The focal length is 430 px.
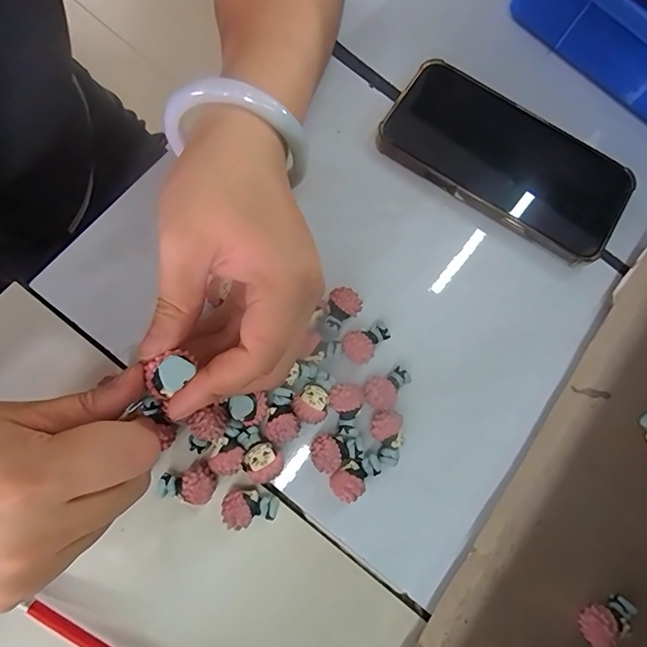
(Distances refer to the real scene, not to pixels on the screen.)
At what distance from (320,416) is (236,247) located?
0.378ft

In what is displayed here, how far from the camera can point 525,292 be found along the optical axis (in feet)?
0.932

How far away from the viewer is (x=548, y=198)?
39.0 centimetres

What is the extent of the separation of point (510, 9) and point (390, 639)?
16.98 inches

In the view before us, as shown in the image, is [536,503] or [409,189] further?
[409,189]

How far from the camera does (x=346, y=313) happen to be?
0.254m

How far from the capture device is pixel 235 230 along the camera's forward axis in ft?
0.518

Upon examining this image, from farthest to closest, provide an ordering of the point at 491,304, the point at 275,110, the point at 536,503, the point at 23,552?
the point at 491,304 → the point at 536,503 → the point at 275,110 → the point at 23,552

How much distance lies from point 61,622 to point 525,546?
23.9cm

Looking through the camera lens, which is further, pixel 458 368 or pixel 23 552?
pixel 458 368

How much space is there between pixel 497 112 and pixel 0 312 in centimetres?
40.8

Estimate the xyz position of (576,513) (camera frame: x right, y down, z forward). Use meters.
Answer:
(0.138, 0.104, 0.238)

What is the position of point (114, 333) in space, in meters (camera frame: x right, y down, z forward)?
(-0.123, 0.006, 0.257)

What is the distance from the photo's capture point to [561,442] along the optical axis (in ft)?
0.813

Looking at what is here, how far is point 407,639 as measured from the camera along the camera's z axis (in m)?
0.235

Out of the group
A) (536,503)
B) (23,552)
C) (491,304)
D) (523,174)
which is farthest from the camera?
(523,174)

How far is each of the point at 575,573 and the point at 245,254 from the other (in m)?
0.237

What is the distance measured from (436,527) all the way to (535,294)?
0.158 metres

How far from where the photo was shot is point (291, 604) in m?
0.235

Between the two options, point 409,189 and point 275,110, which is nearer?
point 275,110

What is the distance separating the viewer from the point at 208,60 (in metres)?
0.466

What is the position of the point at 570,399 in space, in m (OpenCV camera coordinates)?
(0.145, 0.045, 0.257)

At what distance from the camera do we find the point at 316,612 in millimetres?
235
